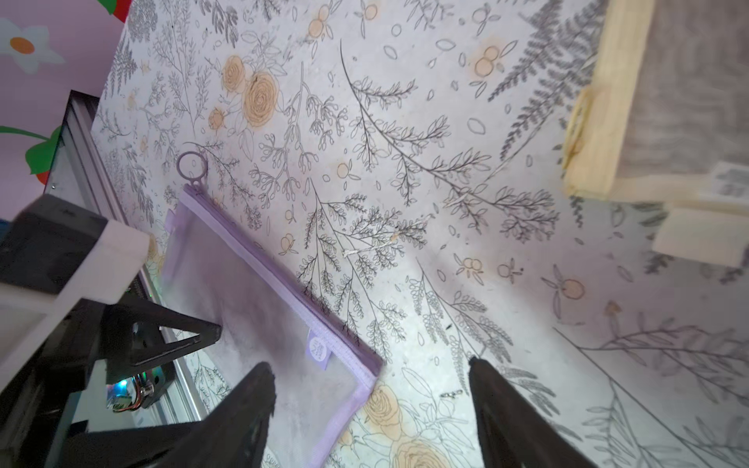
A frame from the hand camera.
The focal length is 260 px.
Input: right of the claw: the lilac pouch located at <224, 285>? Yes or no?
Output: No
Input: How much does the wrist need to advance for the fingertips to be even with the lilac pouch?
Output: 12.2 cm
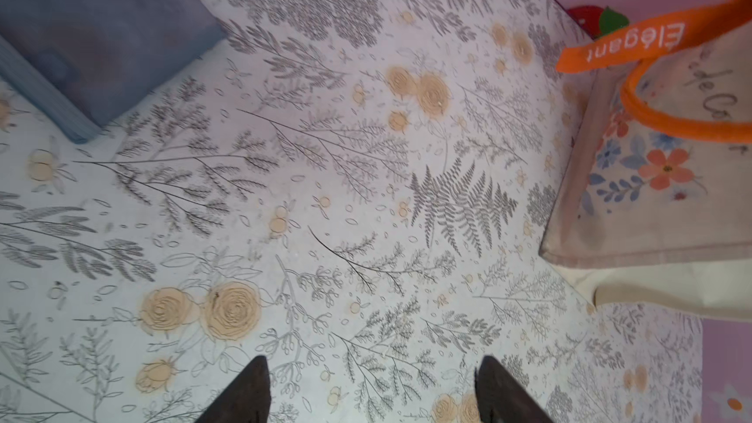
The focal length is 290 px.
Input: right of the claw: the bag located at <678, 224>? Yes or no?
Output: Yes
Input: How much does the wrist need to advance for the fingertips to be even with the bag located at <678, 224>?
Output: 17.3 cm
